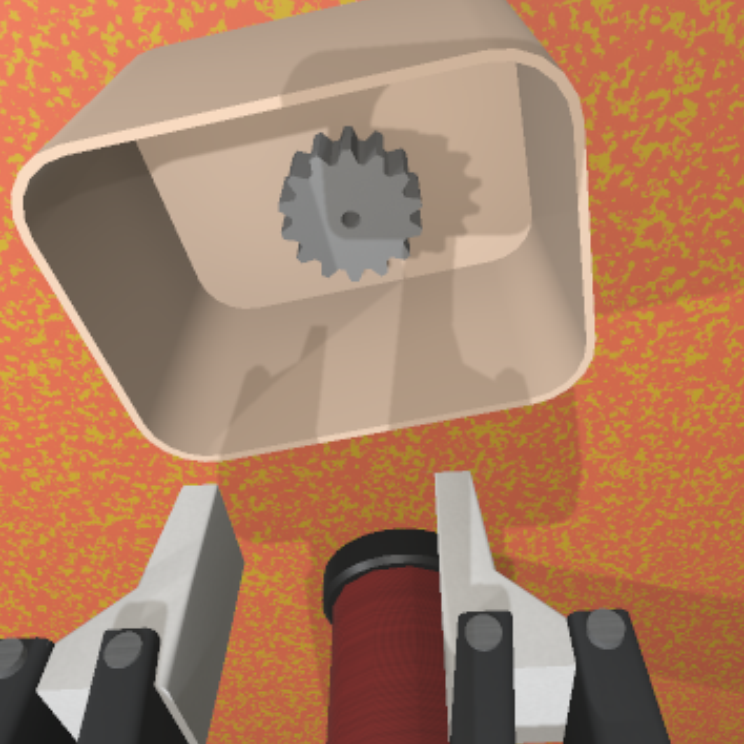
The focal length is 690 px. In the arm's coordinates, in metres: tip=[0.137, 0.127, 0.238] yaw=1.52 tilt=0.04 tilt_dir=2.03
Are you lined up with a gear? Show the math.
Gear: pixel (356, 190)
Where the gripper would land: (351, 179)
Error right in the picture ≈ 0.001 m
Error up in the picture ≈ -0.004 m
Picture right, in the arm's axes = (cos(yaw), sin(yaw)) = (cos(1.52), sin(1.52)) = (0.051, 0.999)
Picture up, in the arm's axes = (-sin(yaw), cos(yaw)) = (-0.999, 0.051)
Move = error right · picture right + error up · picture up = 0.001 · (0.051, 0.999) + (-0.004) · (-0.999, 0.051) = (0.004, 0.001) m
Goal = tip + move = (0.137, 0.127) + (0.004, 0.001) = (0.141, 0.128) m
Distance to move = √(0.004² + 0.001²) = 0.004 m
Lined up (within 0.02 m)? 0.004 < 0.02, so yes
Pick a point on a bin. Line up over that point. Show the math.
Bin: pixel (238, 295)
Where the gripper would land: (351, 179)
Error right in the picture ≈ -0.053 m
Error up in the picture ≈ -0.055 m
Picture right, in the arm's axes = (cos(yaw), sin(yaw)) = (cos(1.52), sin(1.52)) = (0.051, 0.999)
Picture up, in the arm's axes = (-sin(yaw), cos(yaw)) = (-0.999, 0.051)
Move = error right · picture right + error up · picture up = -0.053 · (0.051, 0.999) + (-0.055) · (-0.999, 0.051) = (0.052, -0.056) m
Goal = tip + move = (0.137, 0.127) + (0.052, -0.056) = (0.189, 0.071) m
Distance to move = √(0.052² + (-0.056)²) = 0.076 m
Lined up before the move (within 0.02 m)? 0.076 ≥ 0.02, so no
